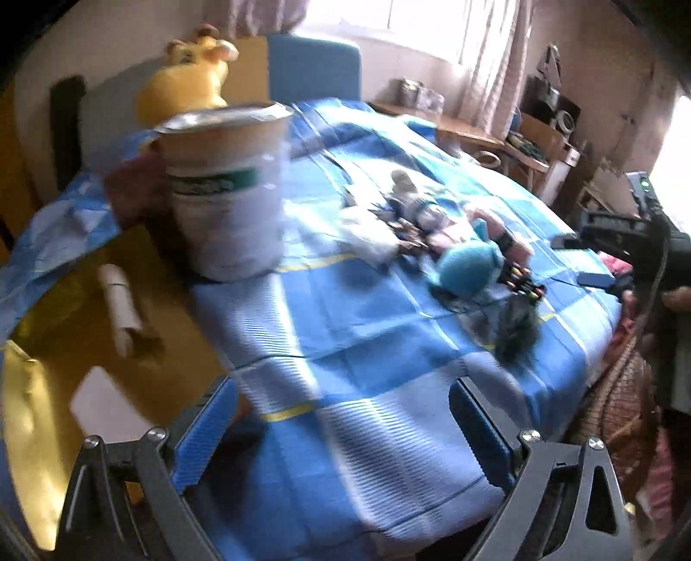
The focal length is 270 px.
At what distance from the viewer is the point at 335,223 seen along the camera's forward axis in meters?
0.34

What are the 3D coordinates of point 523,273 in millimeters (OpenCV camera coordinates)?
(238, -37, 290)

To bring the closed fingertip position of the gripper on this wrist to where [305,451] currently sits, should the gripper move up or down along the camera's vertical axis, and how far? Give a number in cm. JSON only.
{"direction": "down", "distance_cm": 7.1}

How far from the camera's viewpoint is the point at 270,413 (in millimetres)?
179

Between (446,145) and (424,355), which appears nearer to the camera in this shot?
(424,355)

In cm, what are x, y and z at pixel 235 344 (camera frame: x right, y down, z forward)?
(-9.1, 3.7, 21.1)

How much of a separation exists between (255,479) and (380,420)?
0.335ft

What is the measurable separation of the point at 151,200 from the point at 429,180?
19.06 inches

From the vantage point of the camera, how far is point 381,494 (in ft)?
0.48

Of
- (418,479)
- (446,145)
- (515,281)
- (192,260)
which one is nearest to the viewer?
(418,479)

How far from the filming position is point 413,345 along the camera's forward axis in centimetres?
23.1

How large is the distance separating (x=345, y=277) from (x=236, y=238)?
0.12m

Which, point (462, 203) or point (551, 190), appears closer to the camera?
point (462, 203)

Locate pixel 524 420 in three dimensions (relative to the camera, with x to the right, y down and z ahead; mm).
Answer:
(168, 110, 183)

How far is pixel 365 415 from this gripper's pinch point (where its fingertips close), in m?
0.07

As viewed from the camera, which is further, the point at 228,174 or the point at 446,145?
the point at 446,145

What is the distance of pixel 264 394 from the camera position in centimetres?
18.7

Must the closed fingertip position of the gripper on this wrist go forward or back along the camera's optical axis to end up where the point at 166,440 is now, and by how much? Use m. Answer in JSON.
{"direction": "back", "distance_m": 0.071}

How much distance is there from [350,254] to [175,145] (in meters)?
0.22

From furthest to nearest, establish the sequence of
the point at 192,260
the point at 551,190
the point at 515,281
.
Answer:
1. the point at 551,190
2. the point at 515,281
3. the point at 192,260

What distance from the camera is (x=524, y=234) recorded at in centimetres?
41.6

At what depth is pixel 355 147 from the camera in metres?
0.54

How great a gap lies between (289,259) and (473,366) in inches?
8.75

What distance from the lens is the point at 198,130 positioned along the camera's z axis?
5.63 inches

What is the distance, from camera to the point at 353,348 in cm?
22.6

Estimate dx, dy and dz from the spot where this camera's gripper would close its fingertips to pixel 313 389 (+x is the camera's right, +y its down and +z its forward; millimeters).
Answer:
(-22, 33, 62)

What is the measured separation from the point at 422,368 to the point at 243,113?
27.5cm
